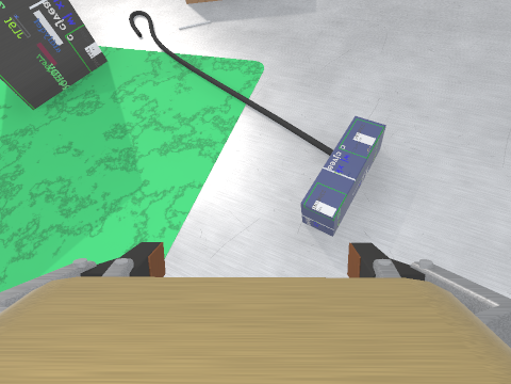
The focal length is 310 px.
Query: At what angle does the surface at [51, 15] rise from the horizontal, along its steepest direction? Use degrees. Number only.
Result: 90
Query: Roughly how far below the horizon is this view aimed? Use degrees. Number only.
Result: 56
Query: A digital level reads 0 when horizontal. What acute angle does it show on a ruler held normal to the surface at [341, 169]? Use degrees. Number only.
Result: 90
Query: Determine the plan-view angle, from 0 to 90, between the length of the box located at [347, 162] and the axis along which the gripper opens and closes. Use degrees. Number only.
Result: 58
